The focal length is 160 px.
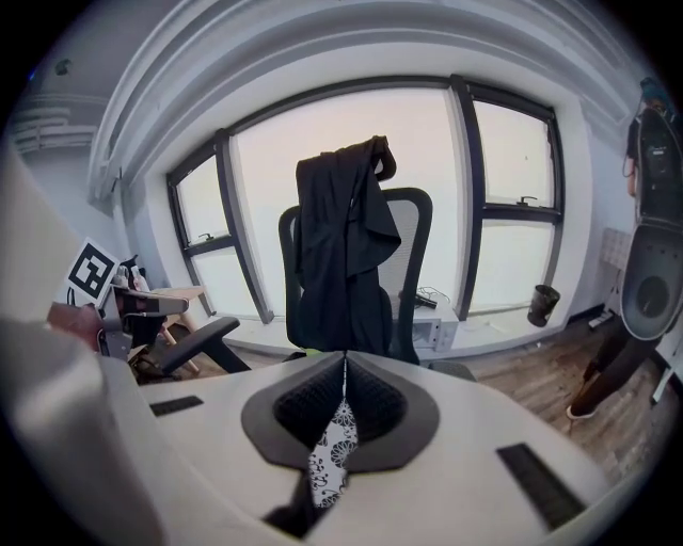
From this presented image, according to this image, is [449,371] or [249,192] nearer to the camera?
[449,371]

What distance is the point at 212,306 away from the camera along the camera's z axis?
141.0 centimetres

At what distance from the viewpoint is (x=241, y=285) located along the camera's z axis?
47.63 inches

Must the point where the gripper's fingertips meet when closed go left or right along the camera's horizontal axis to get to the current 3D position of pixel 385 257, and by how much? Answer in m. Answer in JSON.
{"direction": "right", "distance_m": 0.116}

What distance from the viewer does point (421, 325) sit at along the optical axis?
774 millimetres

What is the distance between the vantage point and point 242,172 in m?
0.916

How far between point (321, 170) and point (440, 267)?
2.813ft

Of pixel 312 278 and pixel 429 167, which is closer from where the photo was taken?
pixel 312 278

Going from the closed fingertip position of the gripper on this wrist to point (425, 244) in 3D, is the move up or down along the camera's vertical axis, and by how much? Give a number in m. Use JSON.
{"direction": "up", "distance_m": 0.128}

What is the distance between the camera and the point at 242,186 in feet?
3.120

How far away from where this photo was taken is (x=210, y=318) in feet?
4.485

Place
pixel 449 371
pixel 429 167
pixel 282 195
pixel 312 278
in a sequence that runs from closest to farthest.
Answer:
pixel 449 371 < pixel 312 278 < pixel 429 167 < pixel 282 195

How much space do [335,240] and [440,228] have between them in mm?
721

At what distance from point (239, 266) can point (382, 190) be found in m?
1.192

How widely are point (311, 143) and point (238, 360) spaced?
3.644 feet

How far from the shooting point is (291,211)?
524mm

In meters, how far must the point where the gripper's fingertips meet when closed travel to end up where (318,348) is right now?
0.461

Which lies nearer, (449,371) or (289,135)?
(449,371)

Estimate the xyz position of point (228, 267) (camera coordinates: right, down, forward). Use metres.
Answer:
(-0.950, -0.051, 1.166)

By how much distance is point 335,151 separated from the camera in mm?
465

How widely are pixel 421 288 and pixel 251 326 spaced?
4.415 feet

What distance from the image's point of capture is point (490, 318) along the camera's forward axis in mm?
894

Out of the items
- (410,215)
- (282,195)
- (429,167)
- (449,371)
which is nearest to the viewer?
(449,371)

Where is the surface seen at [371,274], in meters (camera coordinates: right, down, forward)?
(0.073, 0.004, 0.419)

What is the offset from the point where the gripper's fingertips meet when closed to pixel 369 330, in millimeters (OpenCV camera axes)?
(76, 99, 308)

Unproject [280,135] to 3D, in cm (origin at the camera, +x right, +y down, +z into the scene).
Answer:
(-40.1, -86.5, 79.2)

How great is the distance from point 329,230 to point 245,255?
910 mm
